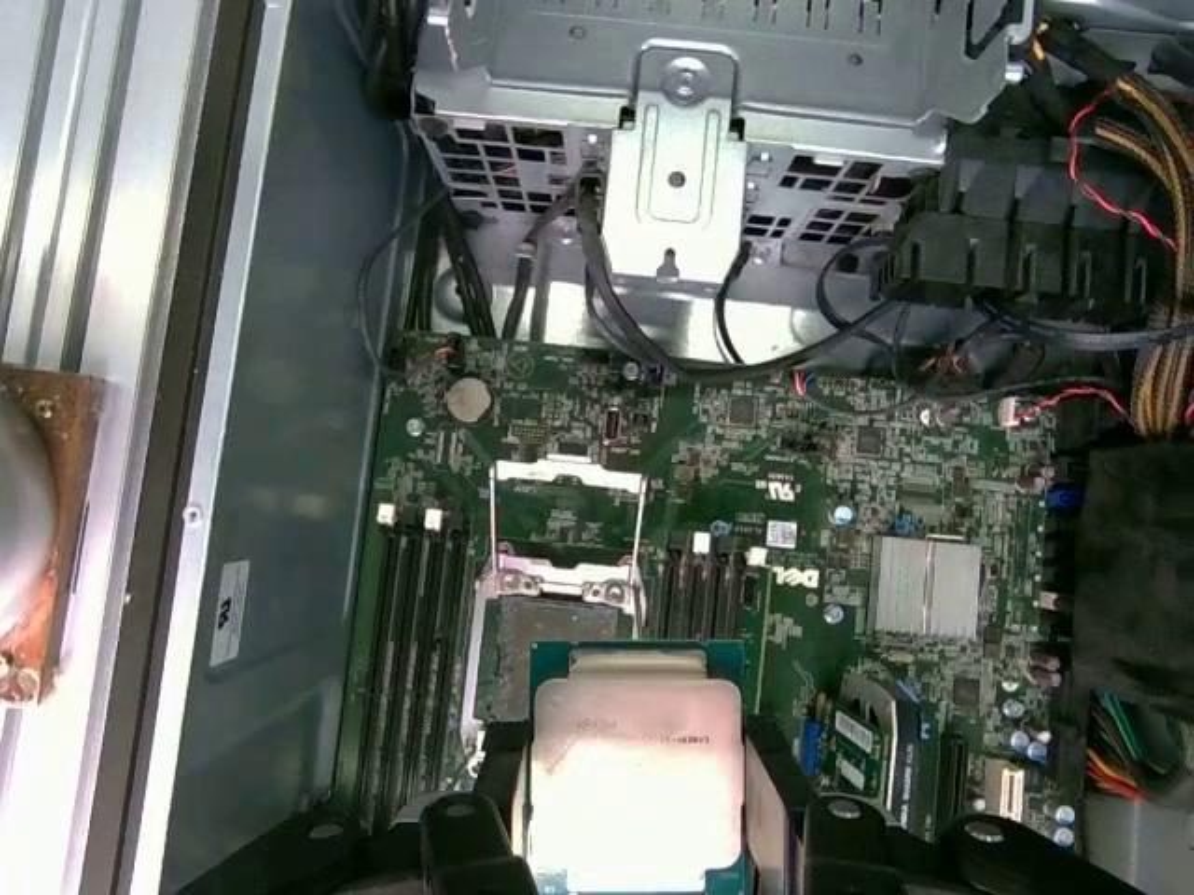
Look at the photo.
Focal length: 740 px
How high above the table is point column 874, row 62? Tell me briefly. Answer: It's 96 mm up.
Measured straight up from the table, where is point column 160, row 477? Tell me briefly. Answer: Its height is 168 mm.
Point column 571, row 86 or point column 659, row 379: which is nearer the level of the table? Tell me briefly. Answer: Point column 659, row 379 is lower.
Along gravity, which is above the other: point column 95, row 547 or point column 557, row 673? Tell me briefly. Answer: Point column 557, row 673 is higher.
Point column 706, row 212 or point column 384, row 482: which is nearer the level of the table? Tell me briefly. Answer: It's point column 384, row 482.
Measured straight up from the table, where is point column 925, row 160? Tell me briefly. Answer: Its height is 91 mm.
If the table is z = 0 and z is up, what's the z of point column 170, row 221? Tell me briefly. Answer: Its height is 0 mm.
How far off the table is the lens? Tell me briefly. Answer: The camera is at 348 mm.
